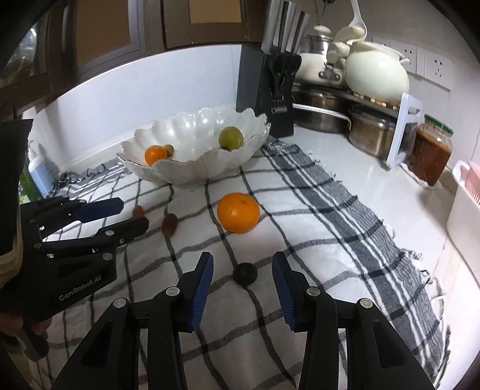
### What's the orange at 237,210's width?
Maybe 4.4 centimeters.

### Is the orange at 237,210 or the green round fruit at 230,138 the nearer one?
The closer one is the orange.

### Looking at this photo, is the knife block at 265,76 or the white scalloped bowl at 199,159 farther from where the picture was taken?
It would be the knife block.

